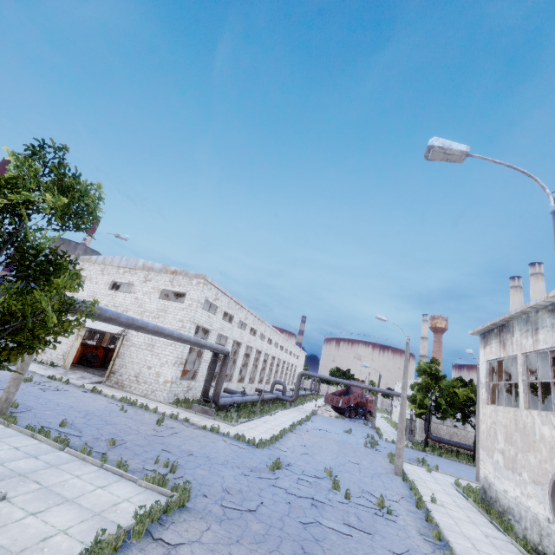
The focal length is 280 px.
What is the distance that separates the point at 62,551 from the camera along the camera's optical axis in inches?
230

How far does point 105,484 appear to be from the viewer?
8789mm

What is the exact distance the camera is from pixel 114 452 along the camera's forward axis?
445 inches

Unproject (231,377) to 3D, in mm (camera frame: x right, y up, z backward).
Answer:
(-5919, -12779, -35406)

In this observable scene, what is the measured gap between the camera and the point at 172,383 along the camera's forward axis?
23625mm

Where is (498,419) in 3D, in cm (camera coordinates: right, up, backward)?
(1214, -780, -1527)

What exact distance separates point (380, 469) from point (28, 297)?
21099 mm

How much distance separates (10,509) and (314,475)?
12.0 meters

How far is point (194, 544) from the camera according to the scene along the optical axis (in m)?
7.04

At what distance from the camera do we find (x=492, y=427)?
15.8 metres

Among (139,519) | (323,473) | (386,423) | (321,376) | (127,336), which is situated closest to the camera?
(139,519)

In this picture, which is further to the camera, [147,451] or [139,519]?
[147,451]

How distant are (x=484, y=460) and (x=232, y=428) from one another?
15654 millimetres

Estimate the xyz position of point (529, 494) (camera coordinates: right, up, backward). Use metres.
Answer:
(10.88, -9.38, -11.98)

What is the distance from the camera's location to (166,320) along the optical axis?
84.6 ft

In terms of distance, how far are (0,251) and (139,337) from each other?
20.7 metres

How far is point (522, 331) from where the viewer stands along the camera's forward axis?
1405 cm

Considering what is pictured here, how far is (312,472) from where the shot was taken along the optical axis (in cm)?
1452

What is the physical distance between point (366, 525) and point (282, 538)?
12.7 ft

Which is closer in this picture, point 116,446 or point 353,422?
point 116,446

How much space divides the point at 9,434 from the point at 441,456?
34743mm

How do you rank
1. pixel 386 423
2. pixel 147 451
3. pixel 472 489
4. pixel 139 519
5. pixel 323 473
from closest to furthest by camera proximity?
pixel 139 519 < pixel 147 451 < pixel 323 473 < pixel 472 489 < pixel 386 423

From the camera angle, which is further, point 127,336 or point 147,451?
point 127,336
